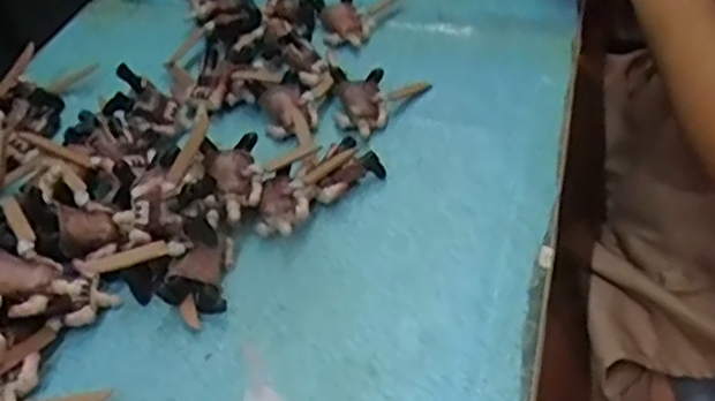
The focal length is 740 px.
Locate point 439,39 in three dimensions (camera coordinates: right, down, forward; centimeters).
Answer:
(6.6, -12.9, 59.3)

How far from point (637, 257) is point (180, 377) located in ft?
1.457

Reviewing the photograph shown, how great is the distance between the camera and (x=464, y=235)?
440 mm

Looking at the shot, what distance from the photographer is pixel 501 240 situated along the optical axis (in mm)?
438

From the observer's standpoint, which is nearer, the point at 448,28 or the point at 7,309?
the point at 7,309

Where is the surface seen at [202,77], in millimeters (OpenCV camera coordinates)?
(-110, -87, 524)

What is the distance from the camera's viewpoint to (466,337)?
1.282ft

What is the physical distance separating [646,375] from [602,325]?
0.048 metres

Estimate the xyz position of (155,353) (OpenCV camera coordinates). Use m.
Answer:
(-0.107, 0.081, 0.393)

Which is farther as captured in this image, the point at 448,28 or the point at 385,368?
the point at 448,28

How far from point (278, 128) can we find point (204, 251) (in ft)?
0.412

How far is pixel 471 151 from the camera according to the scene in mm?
497

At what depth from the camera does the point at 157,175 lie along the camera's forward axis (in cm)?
43.9

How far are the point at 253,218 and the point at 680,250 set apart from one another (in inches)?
15.08

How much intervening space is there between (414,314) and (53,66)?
36.4 centimetres

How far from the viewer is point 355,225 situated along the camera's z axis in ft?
1.488

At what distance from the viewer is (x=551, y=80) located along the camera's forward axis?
0.539 m

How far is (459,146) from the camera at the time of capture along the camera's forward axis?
499mm

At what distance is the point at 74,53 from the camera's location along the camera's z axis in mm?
591

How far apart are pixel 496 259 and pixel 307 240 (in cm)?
11.2

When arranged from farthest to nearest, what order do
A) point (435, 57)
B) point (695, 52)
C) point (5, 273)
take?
1. point (435, 57)
2. point (695, 52)
3. point (5, 273)

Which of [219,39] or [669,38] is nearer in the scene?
[669,38]

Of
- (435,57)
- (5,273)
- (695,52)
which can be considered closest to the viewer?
(5,273)
